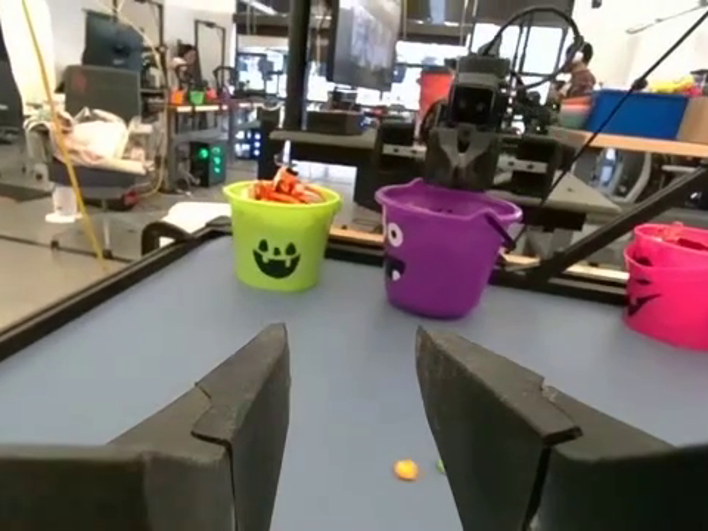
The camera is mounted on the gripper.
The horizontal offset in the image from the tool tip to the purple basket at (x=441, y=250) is 13.1 centimeters right.
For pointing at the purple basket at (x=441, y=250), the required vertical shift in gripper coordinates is down.
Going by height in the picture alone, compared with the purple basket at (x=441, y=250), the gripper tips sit lower.
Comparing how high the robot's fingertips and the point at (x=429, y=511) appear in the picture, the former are higher.
